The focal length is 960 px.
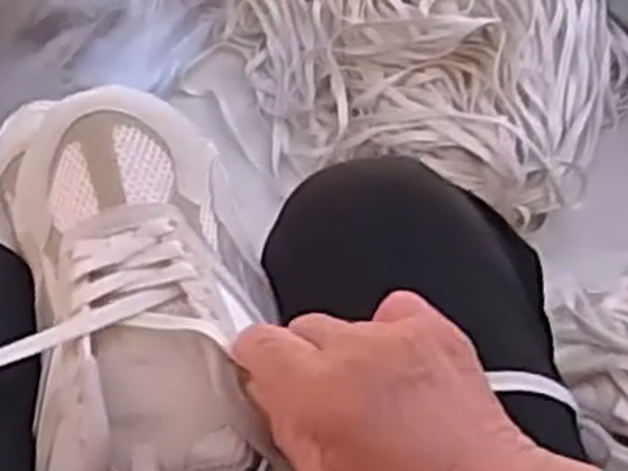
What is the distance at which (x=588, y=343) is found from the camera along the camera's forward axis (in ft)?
2.026

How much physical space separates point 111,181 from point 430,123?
1.467 ft

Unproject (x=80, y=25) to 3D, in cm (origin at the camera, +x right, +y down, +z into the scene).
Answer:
(-18.5, -16.6, 73.6)

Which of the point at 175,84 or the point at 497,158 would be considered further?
the point at 175,84

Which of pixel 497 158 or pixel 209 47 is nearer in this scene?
pixel 497 158

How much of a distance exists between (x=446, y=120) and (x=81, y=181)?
0.456 meters

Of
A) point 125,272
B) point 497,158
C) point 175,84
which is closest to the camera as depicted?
point 125,272

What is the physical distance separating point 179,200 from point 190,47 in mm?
515

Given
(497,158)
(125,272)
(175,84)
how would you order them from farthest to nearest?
(175,84), (497,158), (125,272)

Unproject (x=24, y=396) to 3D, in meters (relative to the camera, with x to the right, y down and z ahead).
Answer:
(-0.126, 0.071, 0.414)

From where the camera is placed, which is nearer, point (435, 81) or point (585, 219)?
point (435, 81)

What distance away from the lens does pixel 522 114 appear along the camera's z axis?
2.752 feet

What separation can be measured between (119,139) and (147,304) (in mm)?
80

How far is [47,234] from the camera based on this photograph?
0.434 metres

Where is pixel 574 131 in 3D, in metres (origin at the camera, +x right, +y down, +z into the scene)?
(0.224, -0.092, 0.872)

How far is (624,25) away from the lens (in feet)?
3.151

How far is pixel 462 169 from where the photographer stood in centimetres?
82.0

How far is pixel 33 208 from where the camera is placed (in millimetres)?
446

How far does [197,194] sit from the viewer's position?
17.55 inches

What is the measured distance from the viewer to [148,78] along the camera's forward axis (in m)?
0.872

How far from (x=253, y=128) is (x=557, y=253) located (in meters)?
0.309

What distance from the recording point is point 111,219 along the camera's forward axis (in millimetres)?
422

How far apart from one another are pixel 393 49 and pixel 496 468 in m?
0.602
